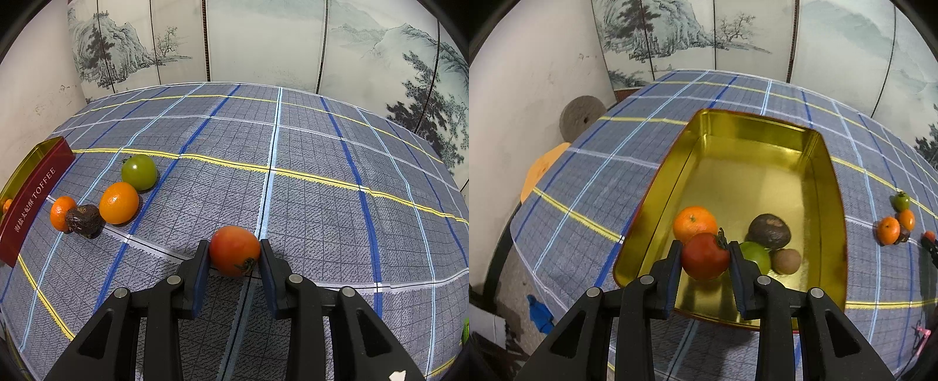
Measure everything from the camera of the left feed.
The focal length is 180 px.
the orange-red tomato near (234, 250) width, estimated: 1.2 in
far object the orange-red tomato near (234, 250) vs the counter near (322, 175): the counter
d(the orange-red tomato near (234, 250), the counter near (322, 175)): 5.3 in
